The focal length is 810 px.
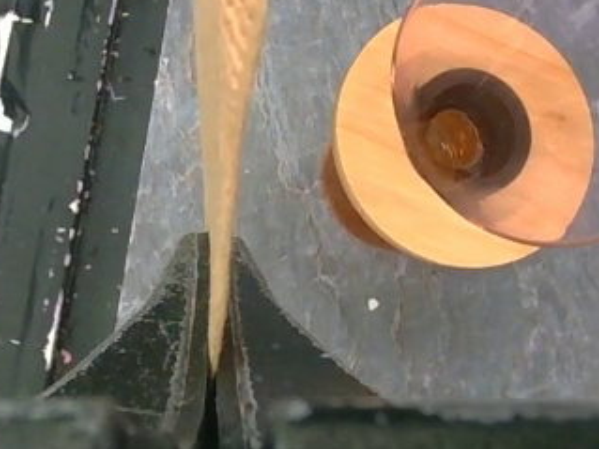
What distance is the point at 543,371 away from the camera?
517 millimetres

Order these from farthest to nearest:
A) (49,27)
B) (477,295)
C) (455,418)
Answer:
(477,295)
(49,27)
(455,418)

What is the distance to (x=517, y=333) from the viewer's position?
516 mm

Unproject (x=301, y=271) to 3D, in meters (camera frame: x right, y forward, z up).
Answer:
(0.000, 0.494, -0.028)

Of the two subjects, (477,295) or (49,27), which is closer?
(49,27)

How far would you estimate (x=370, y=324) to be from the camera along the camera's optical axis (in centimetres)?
49.9

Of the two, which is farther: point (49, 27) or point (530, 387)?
point (530, 387)

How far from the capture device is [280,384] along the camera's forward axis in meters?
0.084

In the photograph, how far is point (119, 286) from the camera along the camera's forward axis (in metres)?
0.477

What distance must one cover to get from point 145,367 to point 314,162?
1.370ft

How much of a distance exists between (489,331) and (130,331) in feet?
1.435

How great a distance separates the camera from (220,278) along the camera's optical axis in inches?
4.62

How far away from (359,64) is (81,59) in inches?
7.88

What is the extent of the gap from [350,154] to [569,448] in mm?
327

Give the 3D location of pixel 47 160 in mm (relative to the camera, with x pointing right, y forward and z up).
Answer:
(-150, 470, 38)

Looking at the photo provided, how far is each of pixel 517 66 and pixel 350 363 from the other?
209mm

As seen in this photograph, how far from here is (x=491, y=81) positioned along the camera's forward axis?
37.2 centimetres

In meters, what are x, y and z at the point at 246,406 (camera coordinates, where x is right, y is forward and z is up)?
(-0.005, 0.079, -0.017)

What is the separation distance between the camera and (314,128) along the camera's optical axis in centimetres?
50.3

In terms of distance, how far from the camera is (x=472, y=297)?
512 mm

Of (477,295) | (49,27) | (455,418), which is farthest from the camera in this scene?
(477,295)

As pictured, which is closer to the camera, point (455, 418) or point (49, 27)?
point (455, 418)

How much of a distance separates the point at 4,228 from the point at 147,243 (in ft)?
0.275
